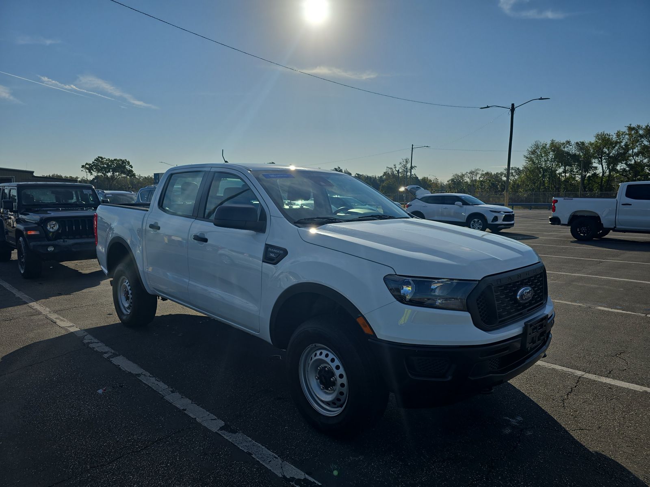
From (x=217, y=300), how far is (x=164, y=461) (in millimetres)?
1425

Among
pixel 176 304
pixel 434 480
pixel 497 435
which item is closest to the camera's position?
pixel 434 480

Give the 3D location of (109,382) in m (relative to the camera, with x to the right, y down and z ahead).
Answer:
(-1.93, 1.25, 3.89)

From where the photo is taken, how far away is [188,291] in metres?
4.25

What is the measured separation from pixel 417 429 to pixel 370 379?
2.71ft

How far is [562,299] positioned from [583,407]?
3769 mm

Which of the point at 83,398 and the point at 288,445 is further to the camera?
the point at 83,398

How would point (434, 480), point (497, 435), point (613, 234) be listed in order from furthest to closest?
point (613, 234) → point (497, 435) → point (434, 480)

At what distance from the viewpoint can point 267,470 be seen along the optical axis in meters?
2.66

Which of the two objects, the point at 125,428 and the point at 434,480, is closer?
the point at 434,480

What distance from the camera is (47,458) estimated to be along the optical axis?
9.07 ft

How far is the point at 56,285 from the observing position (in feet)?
26.6

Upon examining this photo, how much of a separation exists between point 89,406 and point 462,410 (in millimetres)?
2975

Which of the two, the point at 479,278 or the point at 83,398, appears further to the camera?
the point at 83,398

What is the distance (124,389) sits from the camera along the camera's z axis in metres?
3.74

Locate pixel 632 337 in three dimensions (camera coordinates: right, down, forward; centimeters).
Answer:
(360, 110, 507)

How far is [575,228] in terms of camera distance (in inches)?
590

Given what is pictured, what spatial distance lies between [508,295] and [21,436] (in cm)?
346

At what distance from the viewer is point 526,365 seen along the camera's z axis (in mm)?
2811

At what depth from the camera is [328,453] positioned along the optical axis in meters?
2.83

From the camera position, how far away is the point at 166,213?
15.4 feet

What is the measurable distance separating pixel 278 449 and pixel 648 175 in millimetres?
81087

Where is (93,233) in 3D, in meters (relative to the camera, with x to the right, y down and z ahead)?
(-4.83, -0.21, 9.04)
